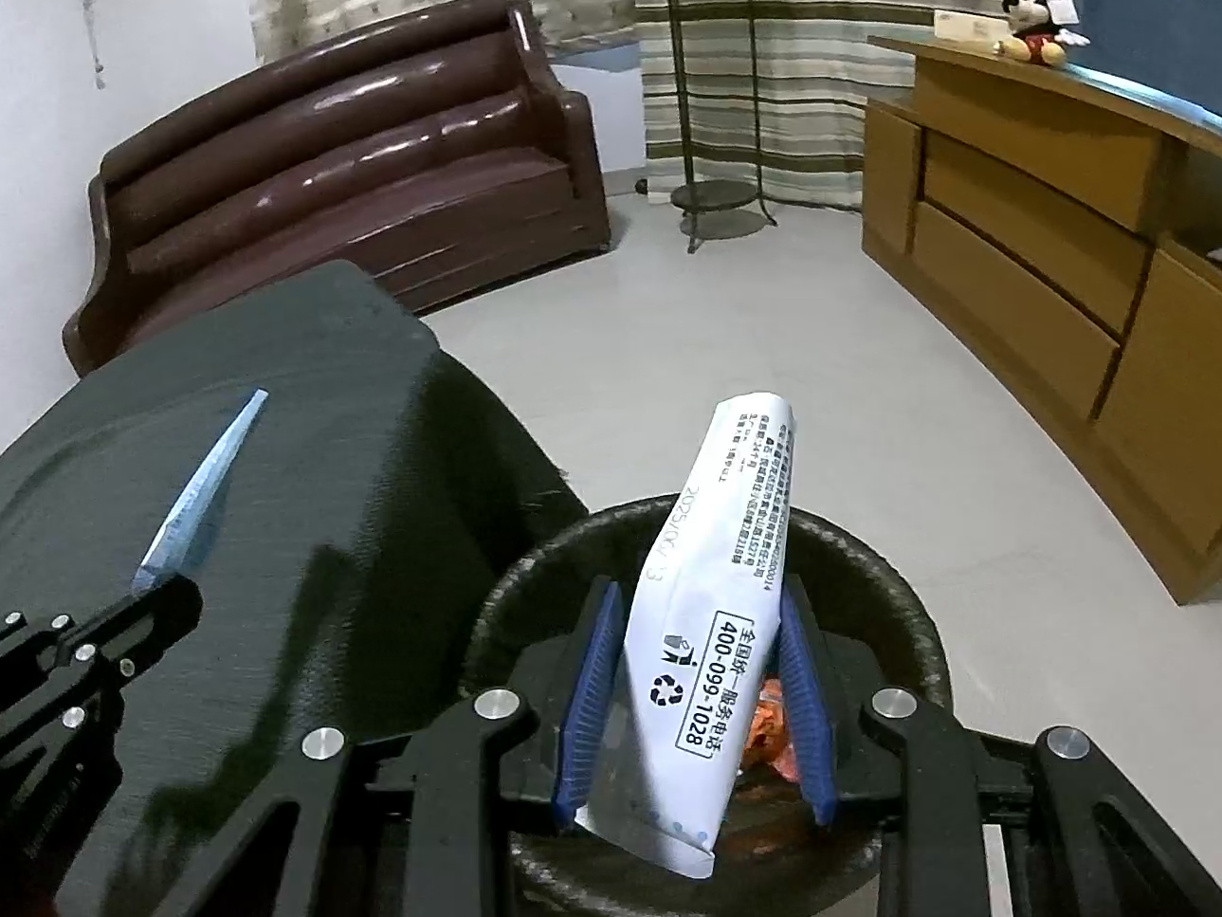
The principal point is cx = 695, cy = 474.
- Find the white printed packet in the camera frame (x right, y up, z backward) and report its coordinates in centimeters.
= [0.3, -2.5, -10.7]
